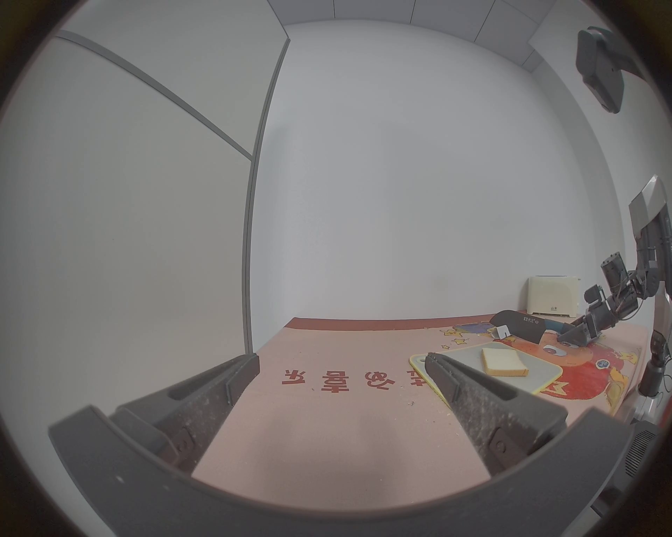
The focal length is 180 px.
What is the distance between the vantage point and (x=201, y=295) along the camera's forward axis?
232mm

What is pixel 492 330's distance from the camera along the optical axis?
427 mm

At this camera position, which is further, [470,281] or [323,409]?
[470,281]

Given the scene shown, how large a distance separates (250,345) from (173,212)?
28.2 cm

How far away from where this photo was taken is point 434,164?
2.060 ft

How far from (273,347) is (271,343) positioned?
2.4 cm

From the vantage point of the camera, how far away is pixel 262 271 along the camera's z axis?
0.649 meters

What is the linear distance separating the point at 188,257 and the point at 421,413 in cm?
36.8

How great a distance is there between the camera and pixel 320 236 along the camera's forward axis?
0.642 m

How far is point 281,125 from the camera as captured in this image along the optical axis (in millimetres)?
649

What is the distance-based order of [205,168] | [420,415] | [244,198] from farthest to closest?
[244,198]
[205,168]
[420,415]

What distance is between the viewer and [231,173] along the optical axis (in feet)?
0.923

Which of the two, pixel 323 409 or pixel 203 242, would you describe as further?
pixel 203 242

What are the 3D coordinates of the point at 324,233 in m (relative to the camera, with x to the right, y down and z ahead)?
(-0.042, -0.130, 0.642)

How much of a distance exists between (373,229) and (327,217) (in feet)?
0.566

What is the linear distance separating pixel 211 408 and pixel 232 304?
0.917 ft

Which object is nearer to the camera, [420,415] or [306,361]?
[420,415]

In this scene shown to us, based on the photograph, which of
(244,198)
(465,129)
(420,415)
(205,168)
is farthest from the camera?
(465,129)

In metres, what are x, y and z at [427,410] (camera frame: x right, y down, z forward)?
(0.114, 0.178, 0.178)

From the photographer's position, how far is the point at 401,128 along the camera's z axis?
632mm

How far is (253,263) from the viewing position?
0.650 m

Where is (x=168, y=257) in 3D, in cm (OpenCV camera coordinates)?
(-21.3, -1.6, 18.0)

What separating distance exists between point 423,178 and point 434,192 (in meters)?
0.071
